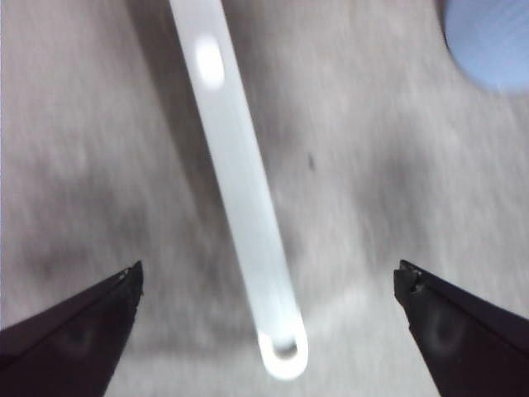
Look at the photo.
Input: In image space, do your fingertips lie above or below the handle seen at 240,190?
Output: In the image, the fingertips are below the handle seen at 240,190.
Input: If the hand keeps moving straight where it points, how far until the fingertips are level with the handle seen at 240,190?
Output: Around 23 millimeters forward.
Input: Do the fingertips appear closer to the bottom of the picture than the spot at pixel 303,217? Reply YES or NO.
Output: YES.
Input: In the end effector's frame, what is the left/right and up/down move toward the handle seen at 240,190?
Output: Go 12 millimeters left and 24 millimeters up.
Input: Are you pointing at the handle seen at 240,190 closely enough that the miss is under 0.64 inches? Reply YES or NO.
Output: NO
